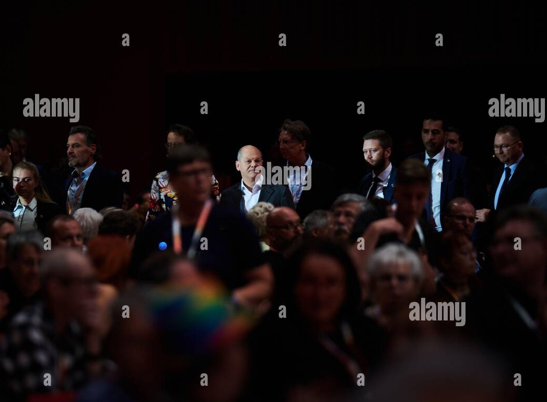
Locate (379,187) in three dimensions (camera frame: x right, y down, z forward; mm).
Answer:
(732, -94, 6070)

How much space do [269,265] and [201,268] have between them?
47 centimetres

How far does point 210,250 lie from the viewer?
3523 millimetres

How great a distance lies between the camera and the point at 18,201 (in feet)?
18.5

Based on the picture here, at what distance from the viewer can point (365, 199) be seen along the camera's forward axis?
15.6ft

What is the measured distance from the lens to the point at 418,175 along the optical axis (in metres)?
3.96

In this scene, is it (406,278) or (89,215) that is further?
(89,215)

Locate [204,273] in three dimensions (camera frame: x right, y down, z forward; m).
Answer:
(-0.25, 0.26, 3.22)

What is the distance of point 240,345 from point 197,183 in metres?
1.09

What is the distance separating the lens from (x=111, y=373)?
2.50 m

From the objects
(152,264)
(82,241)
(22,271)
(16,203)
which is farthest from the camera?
(16,203)

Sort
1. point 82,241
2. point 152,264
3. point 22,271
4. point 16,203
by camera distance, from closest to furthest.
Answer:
1. point 152,264
2. point 22,271
3. point 82,241
4. point 16,203

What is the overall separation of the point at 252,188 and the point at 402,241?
7.35 ft

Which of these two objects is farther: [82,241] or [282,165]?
[282,165]

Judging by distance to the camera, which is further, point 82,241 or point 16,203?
point 16,203

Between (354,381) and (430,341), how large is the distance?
78 centimetres

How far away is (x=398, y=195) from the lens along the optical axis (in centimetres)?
401

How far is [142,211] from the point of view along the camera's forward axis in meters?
6.29

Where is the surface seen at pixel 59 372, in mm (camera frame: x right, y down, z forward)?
(-673, 538, 2773)

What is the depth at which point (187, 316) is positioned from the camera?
243cm

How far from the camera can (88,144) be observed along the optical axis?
6222 millimetres

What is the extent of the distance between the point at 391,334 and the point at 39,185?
334 cm

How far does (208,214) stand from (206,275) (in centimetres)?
44
